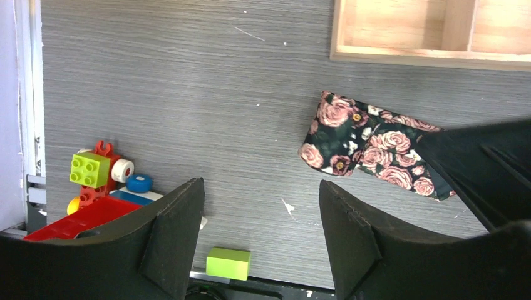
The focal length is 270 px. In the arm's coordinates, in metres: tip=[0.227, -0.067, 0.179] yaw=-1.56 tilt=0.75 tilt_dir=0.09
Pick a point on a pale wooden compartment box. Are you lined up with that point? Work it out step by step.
Pale wooden compartment box: pixel (454, 34)
Spot straight below the gripper: (274, 149)
Offset right in the image ≈ 0.174 m
Offset up in the image ≈ 0.116 m
Image right, in the arm's axes = (cos(yaw), sin(yaw)) = (cos(-1.56), sin(-1.56)) = (0.011, -1.000)
Image up, in the arm's axes = (-sin(yaw), cos(yaw)) = (1.000, 0.011)
Move = offset right × image right + offset up × image up = 0.174 × (0.011, -1.000) + 0.116 × (1.000, 0.011) = (0.118, -0.173) m
Target = tip + move = (0.227, -0.067) + (0.118, -0.173) = (0.345, -0.240) m
Length of the move = √(0.118² + (-0.173)²) = 0.209 m
Lined up (within 0.02 m)? 0.209 ≥ 0.02, so no
